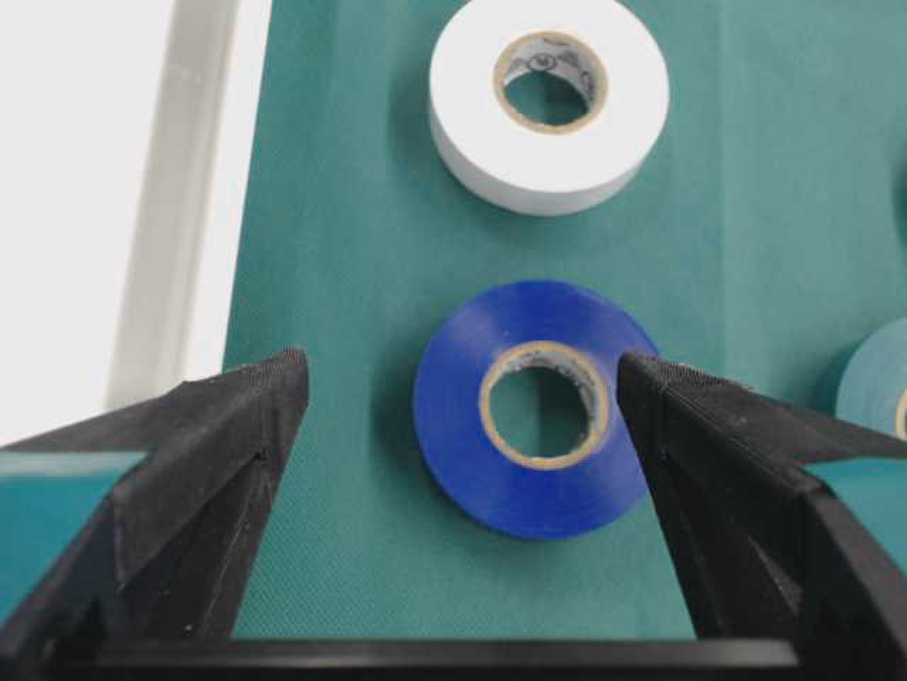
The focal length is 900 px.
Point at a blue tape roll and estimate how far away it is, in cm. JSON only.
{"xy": [556, 325], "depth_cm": 26.4}
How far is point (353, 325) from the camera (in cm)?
27.9
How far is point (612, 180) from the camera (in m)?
0.28
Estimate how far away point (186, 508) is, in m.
0.11
